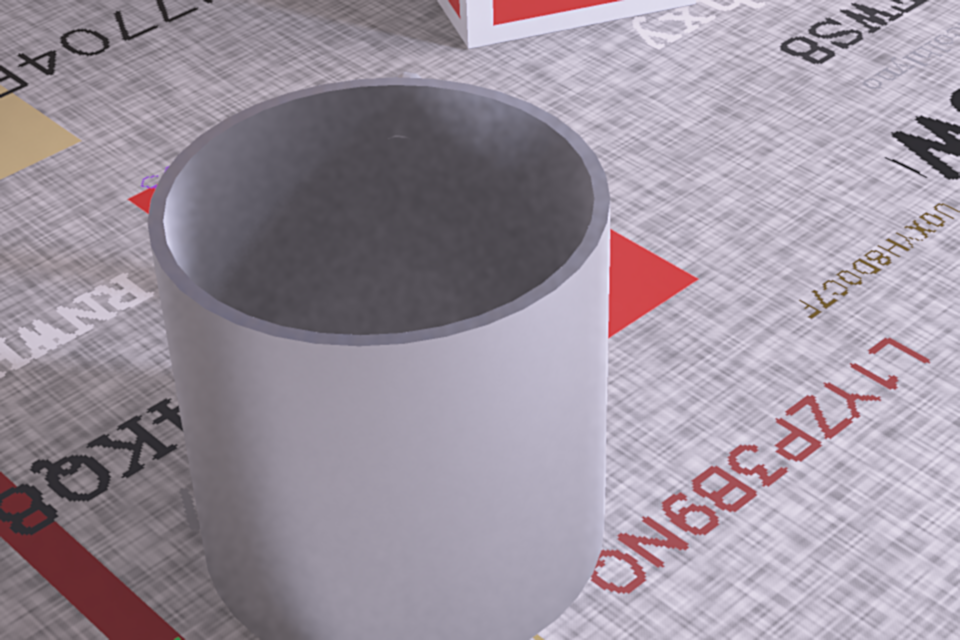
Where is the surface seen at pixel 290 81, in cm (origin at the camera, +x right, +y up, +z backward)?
(-5.6, 7.1, -54.9)

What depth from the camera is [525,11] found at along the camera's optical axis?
1.830 feet

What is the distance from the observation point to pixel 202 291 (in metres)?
0.33

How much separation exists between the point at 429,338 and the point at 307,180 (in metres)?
0.09

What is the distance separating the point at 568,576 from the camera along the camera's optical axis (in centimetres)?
37.9

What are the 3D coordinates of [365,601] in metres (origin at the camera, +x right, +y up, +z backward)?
(-0.022, -0.054, -0.358)

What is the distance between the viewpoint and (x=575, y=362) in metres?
0.34

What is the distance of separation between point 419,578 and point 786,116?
8.88 inches

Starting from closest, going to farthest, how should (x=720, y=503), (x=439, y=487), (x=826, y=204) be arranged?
1. (x=439, y=487)
2. (x=720, y=503)
3. (x=826, y=204)

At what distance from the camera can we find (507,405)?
0.34m

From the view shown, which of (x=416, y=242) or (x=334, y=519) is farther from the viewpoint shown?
(x=416, y=242)

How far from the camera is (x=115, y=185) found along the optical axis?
20.06 inches

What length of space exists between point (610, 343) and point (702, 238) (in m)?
0.05

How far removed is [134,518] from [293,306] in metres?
0.06

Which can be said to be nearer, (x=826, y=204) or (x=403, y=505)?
(x=403, y=505)

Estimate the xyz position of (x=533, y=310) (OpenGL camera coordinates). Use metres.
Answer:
(0.009, 0.002, -0.326)

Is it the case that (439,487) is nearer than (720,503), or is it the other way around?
(439,487)

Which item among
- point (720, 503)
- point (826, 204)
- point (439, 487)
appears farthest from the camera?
point (826, 204)

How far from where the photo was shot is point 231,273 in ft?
1.28

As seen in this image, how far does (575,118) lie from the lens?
20.82 inches

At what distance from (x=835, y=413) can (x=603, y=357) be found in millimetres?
89

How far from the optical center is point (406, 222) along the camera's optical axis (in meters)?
0.41
